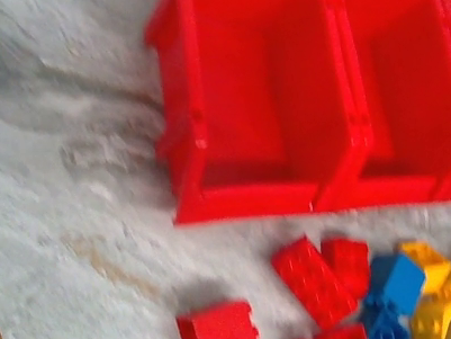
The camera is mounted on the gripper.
What width must the gripper clear to close on the blue lego at (x=397, y=277)? No need to be exact.

About 41 millimetres.

What distance is the blue brick at (x=387, y=336) from the camera at? No need to be exact.

About 337 millimetres.

What is the Euclidean distance between the blue brick at (x=387, y=336) and the blue lego at (x=397, y=277)? No need to be exact.

About 45 millimetres.

